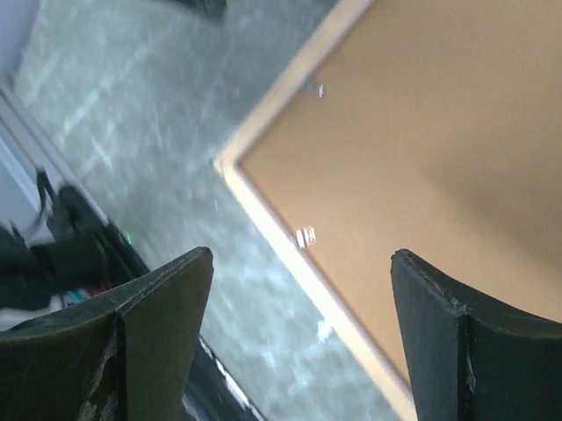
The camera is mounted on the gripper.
The straight-line distance between the gripper tips and the backing board at (481,149) is 0.155 metres.
